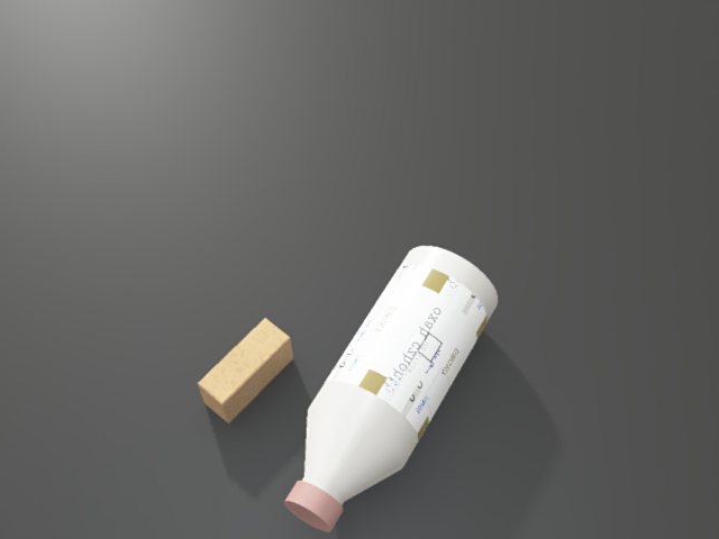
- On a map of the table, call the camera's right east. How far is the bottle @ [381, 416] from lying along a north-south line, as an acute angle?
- 32°
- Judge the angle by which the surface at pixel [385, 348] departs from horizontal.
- 9°
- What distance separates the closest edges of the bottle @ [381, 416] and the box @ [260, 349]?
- 3.5 cm
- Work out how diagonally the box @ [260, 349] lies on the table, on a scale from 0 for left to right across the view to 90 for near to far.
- 49°
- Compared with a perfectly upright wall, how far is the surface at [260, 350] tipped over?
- 90°
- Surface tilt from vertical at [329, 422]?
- 53°
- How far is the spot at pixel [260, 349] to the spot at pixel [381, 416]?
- 9.6 cm
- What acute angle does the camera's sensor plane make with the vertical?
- 59°
